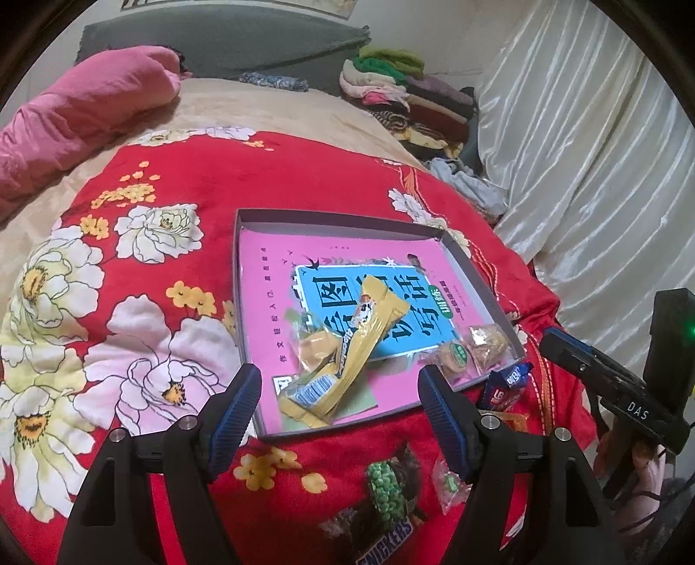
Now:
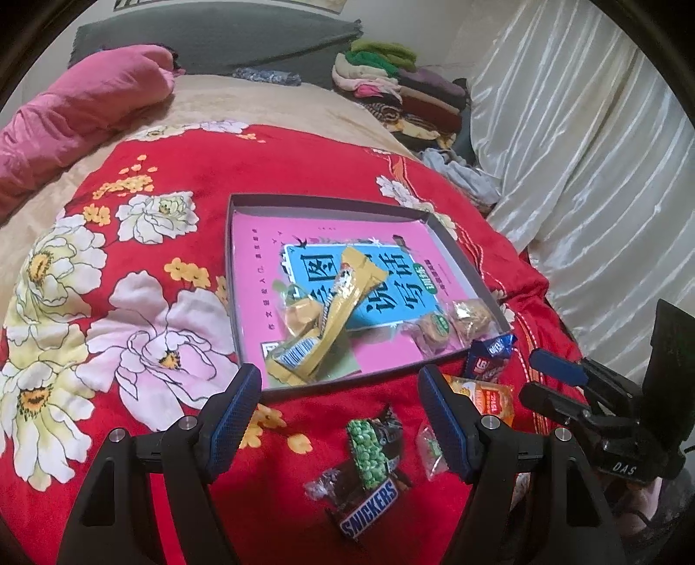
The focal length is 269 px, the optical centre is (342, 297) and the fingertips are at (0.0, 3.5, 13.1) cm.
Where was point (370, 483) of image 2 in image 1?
[388, 523]
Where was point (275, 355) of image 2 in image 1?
[288, 392]
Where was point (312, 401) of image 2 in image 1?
[328, 441]
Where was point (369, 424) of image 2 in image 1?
[389, 467]
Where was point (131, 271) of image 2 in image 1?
[130, 294]
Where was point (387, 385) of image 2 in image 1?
[405, 421]
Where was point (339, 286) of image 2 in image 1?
[360, 321]
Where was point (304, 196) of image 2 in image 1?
[315, 212]
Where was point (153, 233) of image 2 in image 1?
[153, 251]
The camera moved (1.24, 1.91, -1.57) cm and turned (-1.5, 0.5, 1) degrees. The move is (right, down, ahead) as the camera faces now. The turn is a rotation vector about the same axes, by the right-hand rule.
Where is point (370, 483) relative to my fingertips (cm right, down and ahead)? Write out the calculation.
Same point in image 1: (388, 523)
Lens distortion: too large to triangulate
Depth by eye ≈ 14.1 cm
Right of the camera ≈ 1.8 cm
Down from the camera ≈ 11.8 cm
From the fingertips = (right, down, depth) - fingertips = (1.8, 11.8, 14.1) - (0.0, 3.5, 13.1) = (1.8, 8.3, 1.0) cm
If I closed now, would that point be between the fingertips? no
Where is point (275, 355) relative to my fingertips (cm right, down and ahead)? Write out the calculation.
Same point in image 1: (288, 392)
Lens distortion: too large to triangulate
Depth by eye ≈ 19.2 cm
Right of the camera ≈ -4.9 cm
Down from the camera ≈ 4.3 cm
From the fingertips = (right, down, depth) - fingertips = (-4.9, 4.3, 19.2) - (0.0, 3.5, 13.1) = (-4.9, 0.8, 6.1) cm
If I closed now, would that point be between the fingertips? no
